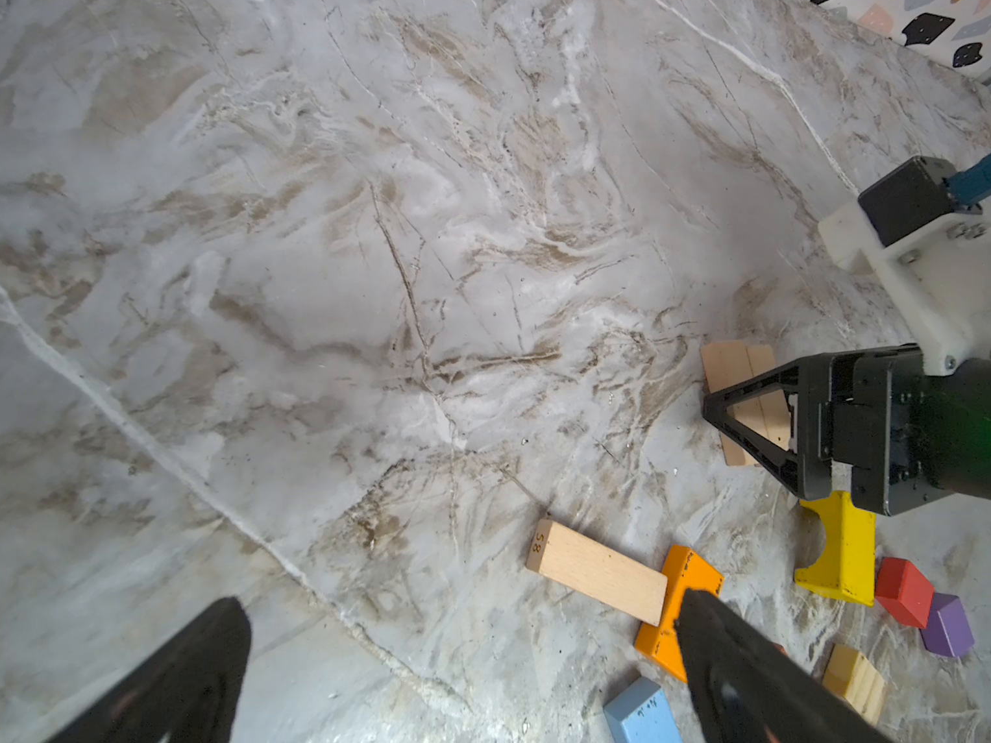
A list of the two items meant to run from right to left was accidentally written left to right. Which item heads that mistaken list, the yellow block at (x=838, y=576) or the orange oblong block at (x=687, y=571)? the orange oblong block
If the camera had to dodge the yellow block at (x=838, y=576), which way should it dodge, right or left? left
